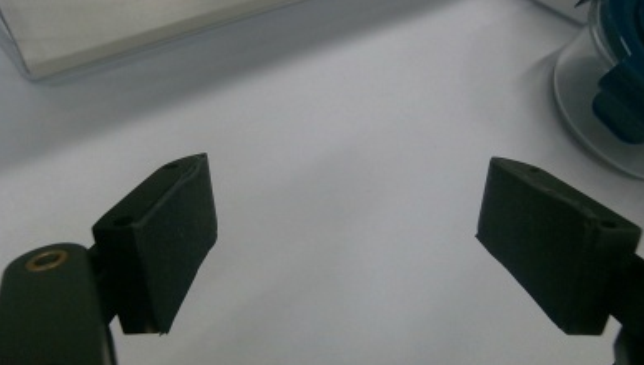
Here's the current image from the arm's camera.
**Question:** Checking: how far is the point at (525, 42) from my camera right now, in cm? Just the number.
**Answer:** 29

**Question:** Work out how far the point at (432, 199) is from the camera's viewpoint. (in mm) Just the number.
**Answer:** 214

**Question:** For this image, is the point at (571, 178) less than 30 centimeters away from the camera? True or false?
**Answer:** true

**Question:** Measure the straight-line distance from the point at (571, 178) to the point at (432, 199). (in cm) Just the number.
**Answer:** 11

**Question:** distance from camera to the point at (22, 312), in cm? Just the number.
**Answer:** 6

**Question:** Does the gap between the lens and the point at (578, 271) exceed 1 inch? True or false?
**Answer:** true

